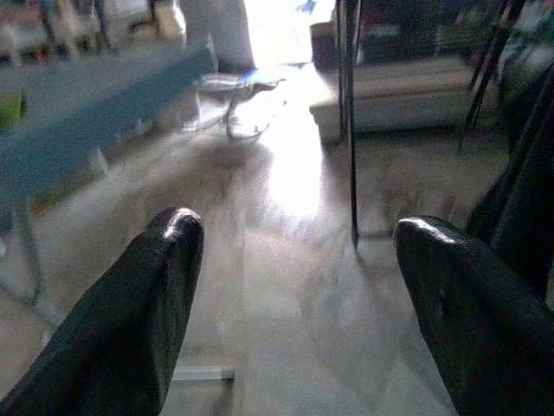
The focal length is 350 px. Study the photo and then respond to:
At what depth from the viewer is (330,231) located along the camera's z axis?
1185 millimetres

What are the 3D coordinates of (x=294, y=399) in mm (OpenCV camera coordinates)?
(31, 415, 758)

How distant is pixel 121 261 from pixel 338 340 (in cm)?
85.9

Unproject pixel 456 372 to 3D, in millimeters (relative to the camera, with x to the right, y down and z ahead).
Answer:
(36, 34, 72)

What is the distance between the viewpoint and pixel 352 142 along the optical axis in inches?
40.54

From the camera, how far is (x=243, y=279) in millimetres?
1050

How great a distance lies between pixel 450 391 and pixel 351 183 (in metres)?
1.00

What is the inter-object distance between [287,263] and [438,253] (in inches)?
40.19

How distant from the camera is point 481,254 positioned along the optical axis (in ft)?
0.23

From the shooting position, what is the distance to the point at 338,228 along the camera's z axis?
3.912ft

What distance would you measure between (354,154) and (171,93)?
71.2cm

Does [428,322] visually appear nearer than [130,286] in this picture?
No

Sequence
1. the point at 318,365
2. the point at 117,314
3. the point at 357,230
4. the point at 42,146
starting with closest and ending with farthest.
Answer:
the point at 117,314
the point at 42,146
the point at 318,365
the point at 357,230

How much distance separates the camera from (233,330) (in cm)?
90.7

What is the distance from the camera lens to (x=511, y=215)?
18.95 inches

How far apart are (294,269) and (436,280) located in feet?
3.27

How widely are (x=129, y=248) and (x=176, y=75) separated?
39.0 cm

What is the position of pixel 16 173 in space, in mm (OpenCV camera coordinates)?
(-185, -24, 244)

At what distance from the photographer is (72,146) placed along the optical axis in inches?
11.32

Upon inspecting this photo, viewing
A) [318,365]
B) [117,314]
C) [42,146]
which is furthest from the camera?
[318,365]

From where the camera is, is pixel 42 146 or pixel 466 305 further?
pixel 42 146

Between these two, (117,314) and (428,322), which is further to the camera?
(428,322)

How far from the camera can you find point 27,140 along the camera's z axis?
0.809 ft
